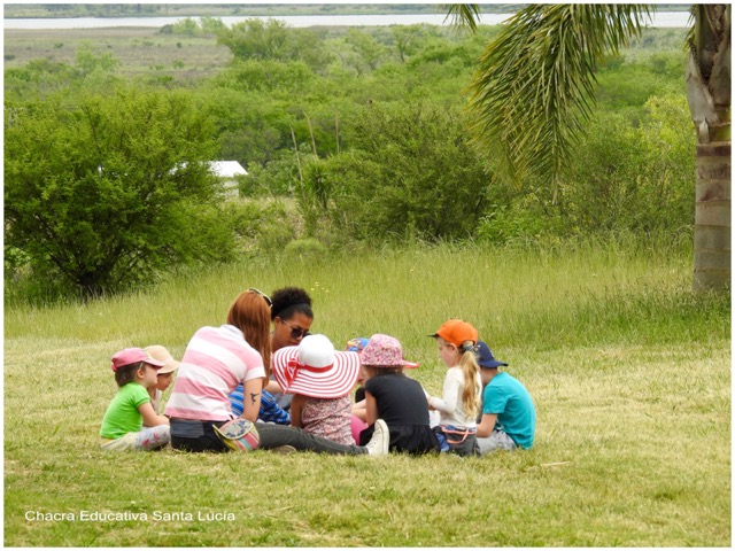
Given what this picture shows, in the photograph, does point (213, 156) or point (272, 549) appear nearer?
point (272, 549)

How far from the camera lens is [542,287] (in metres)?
28.6

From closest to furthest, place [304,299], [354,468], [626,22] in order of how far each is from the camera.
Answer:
[354,468], [304,299], [626,22]

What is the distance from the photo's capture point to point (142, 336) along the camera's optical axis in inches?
1152

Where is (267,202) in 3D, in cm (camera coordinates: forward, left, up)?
(6090, 275, 200)

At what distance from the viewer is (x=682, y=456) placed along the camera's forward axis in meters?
13.3

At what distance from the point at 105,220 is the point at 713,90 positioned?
75.7ft

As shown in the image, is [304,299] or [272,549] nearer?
[272,549]

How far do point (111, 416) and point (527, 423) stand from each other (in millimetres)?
2501

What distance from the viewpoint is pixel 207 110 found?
48055 millimetres

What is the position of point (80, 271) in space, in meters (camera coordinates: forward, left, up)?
(44.97, 5.80, 0.08)

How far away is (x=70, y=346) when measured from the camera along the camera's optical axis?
2877 cm

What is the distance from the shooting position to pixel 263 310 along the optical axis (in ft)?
42.2

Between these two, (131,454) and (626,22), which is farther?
(626,22)

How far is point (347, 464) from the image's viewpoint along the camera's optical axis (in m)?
12.2

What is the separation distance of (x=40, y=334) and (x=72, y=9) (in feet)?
56.8

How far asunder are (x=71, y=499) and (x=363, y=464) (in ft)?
6.53

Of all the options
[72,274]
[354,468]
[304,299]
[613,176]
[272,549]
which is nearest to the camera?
[272,549]

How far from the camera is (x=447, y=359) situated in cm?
1336

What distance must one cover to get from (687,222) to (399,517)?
26824 mm

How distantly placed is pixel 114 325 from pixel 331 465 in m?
20.4

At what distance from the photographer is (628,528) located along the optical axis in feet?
33.0

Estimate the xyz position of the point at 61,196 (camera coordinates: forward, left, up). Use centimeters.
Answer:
(4362, 600, 154)
